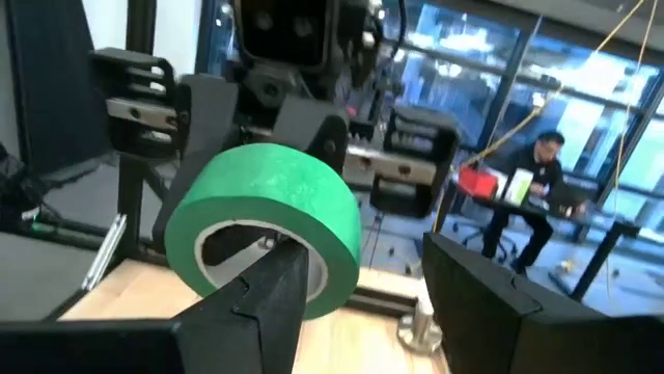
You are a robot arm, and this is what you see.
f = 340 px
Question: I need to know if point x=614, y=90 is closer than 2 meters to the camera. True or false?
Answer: False

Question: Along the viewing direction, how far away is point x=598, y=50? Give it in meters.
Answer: 3.421

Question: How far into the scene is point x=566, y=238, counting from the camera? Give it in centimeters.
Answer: 394.8

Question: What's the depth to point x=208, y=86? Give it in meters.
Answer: 0.158

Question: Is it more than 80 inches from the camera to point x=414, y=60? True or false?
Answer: True

